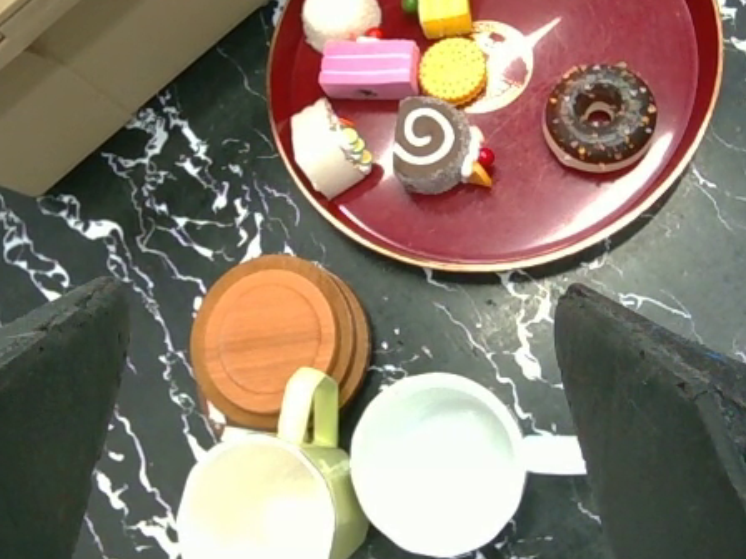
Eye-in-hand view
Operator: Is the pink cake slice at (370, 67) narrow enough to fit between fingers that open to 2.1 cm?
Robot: nope
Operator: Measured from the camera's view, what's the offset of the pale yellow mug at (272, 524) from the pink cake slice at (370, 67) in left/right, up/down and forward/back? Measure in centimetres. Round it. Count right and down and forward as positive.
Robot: (-5, 25, -14)
